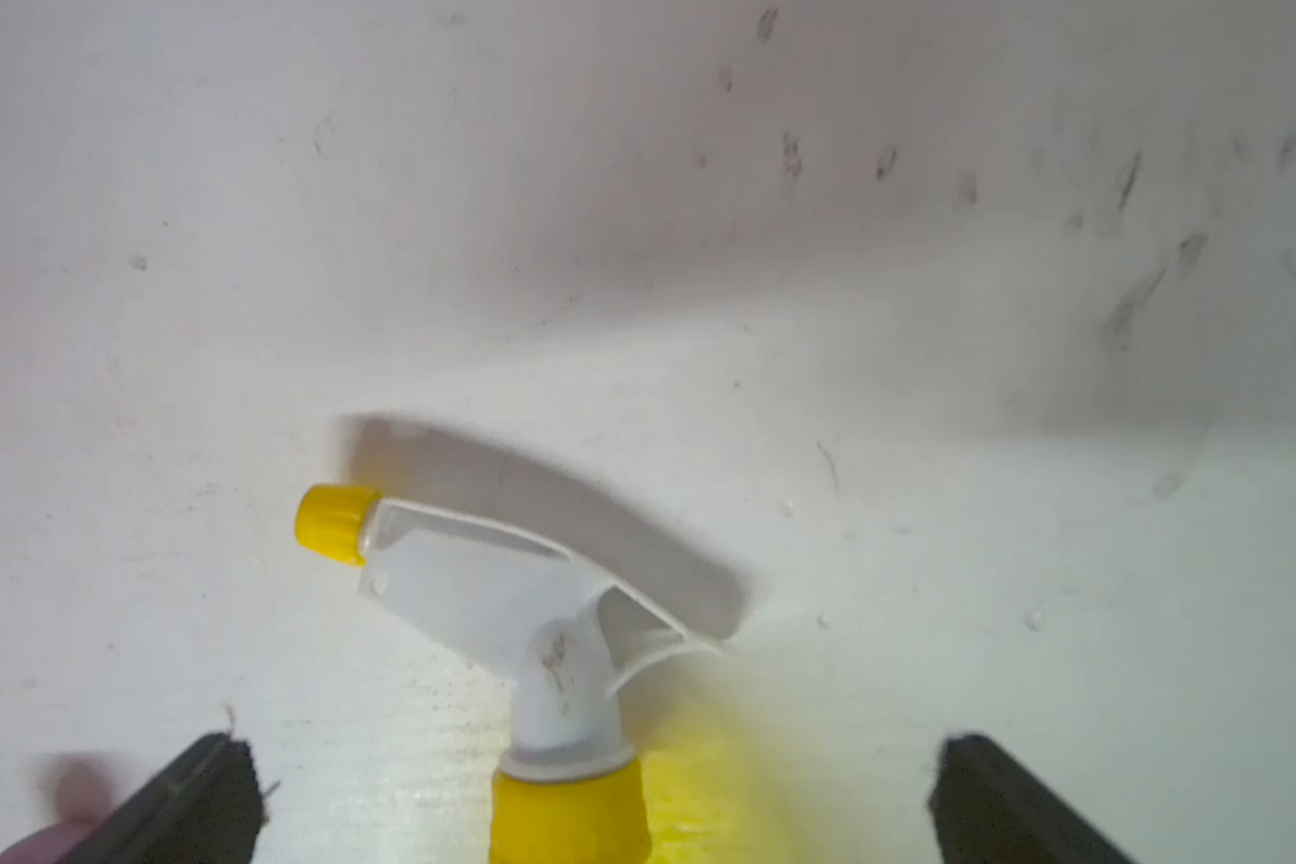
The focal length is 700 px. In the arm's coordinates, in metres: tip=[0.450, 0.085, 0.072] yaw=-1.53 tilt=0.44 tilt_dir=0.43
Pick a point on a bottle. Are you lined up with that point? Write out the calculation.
Bottle: at (568, 832)
Spot straight below the gripper: (645, 607)
Gap right in the picture ≈ -0.011 m
Gap up in the picture ≈ -0.030 m
Picture right, in the arm's axes = (cos(yaw), sin(yaw)) = (cos(-1.53), sin(-1.53)) = (0.041, -0.999)
Picture up, in the arm's axes = (-sin(yaw), cos(yaw)) = (0.999, 0.041)
Move = gap right * picture right + gap up * picture up = -0.011 * (0.041, -0.999) + (-0.030) * (0.999, 0.041) = (-0.030, 0.010) m
Target = tip + move = (0.450, 0.085) + (-0.030, 0.010) = (0.420, 0.095) m
Length of the move = sqrt((-0.030)^2 + 0.010^2) = 0.032 m
Lined up (within 0.02 m)? 0.032 >= 0.02, so no
